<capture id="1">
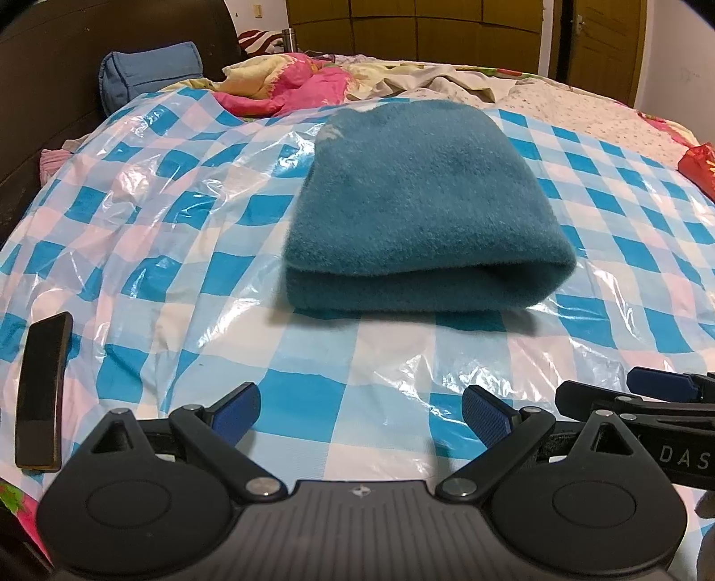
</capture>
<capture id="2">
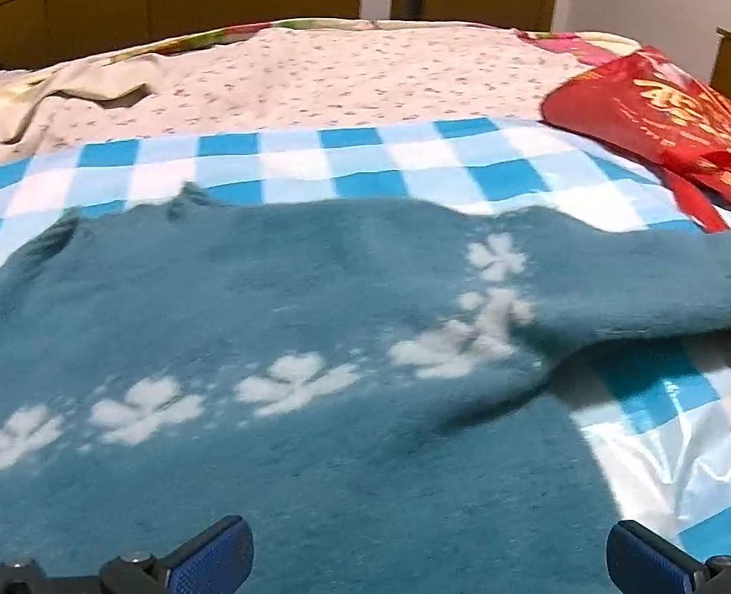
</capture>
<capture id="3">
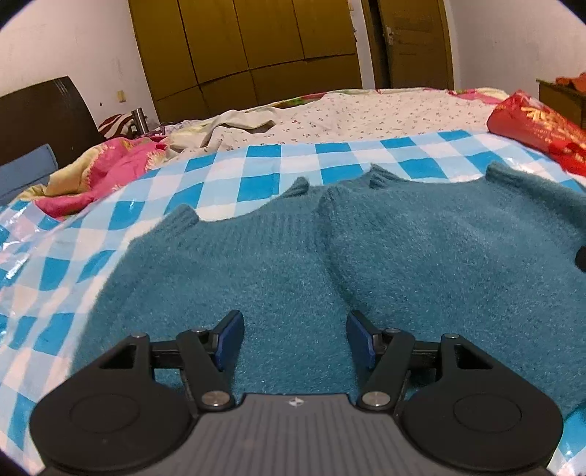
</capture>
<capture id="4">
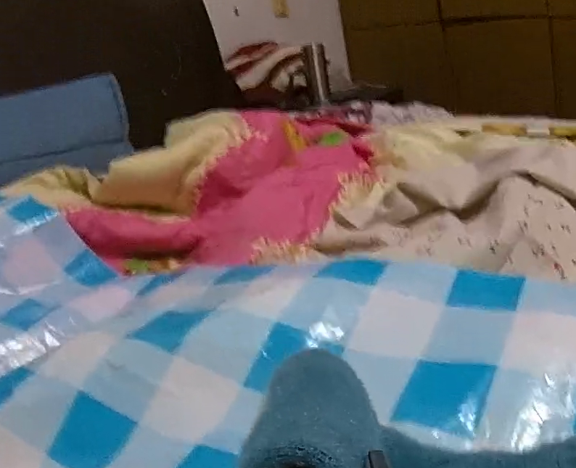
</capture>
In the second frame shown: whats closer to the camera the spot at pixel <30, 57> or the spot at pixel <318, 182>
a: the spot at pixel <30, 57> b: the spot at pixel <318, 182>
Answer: b
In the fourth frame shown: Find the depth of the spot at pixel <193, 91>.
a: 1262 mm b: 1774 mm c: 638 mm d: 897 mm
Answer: a
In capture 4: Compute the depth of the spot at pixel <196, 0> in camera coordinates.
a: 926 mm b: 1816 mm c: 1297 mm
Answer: c
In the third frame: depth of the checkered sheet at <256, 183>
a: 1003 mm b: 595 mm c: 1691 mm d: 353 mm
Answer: d
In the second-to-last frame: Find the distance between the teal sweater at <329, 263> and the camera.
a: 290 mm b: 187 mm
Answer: b
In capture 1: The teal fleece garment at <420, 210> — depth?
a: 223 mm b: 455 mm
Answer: a
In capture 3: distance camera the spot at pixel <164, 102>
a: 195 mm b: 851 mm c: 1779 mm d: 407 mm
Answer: c
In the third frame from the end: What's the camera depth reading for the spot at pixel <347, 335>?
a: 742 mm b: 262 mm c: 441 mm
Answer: b
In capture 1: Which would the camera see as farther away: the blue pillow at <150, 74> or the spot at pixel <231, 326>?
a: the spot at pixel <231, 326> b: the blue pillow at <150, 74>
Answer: b
